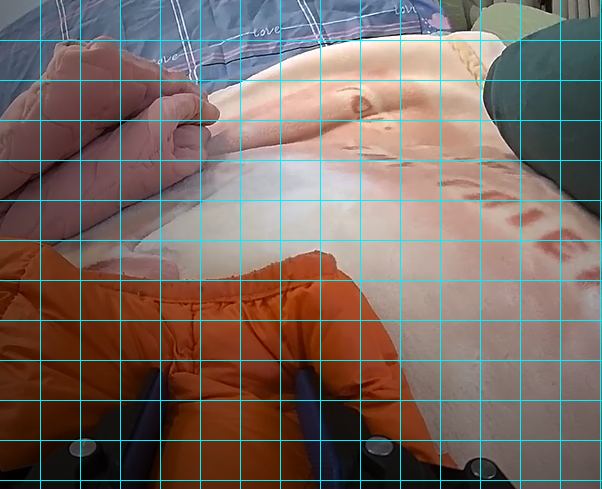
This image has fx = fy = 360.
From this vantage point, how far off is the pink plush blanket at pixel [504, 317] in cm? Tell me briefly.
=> 13.3 centimeters from the camera.
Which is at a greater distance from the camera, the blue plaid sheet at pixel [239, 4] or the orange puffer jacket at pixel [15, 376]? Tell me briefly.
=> The blue plaid sheet, I'd say.
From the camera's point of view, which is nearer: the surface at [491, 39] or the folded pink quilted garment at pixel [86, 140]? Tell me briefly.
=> Closer: the folded pink quilted garment at pixel [86, 140]
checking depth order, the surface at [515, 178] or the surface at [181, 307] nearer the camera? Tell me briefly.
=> Going with the surface at [181, 307].
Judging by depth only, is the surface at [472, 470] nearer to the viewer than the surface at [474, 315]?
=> Yes
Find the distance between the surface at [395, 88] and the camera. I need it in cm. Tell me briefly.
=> 46.2 centimeters, roughly.
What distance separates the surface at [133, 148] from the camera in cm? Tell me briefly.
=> 23.3 centimeters from the camera.
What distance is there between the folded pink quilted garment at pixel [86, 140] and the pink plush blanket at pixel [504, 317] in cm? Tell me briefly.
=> About 30.6 centimeters apart.
